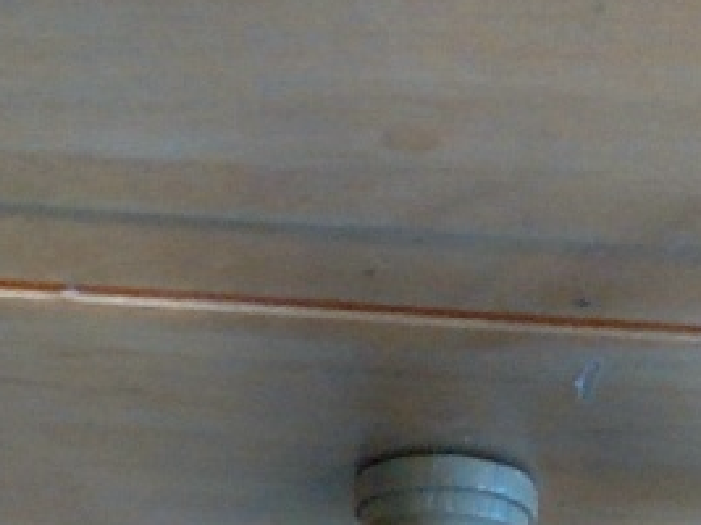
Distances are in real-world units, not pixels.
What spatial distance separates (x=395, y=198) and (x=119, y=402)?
36 millimetres

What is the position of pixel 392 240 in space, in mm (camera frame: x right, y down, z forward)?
(3, -1, 67)

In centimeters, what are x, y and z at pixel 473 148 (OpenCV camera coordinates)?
(0.7, -0.7, 6.1)

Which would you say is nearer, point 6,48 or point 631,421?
point 6,48

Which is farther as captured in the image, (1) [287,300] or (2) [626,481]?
(2) [626,481]

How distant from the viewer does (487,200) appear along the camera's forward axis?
0.210 feet

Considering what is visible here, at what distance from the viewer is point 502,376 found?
8.1 centimetres

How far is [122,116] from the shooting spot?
0.06 m

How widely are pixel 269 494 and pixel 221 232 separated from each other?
4.4cm

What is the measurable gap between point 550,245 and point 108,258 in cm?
2.9

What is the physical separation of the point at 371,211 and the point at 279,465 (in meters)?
0.04

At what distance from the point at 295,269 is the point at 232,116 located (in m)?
0.01

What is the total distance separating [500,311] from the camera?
0.07m

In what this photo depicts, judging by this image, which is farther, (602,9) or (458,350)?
(458,350)

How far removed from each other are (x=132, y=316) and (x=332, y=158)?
23 millimetres

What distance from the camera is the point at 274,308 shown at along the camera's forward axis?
0.244 ft

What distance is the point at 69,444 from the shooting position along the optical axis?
95 millimetres

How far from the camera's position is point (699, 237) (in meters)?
0.07

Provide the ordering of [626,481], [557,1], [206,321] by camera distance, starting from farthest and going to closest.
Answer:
1. [626,481]
2. [206,321]
3. [557,1]

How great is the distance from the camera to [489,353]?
0.256 feet

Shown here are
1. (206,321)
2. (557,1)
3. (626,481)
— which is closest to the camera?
(557,1)

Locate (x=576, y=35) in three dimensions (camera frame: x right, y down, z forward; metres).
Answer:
(0.012, -0.012, 0.057)

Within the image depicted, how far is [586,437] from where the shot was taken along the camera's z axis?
3.52 inches
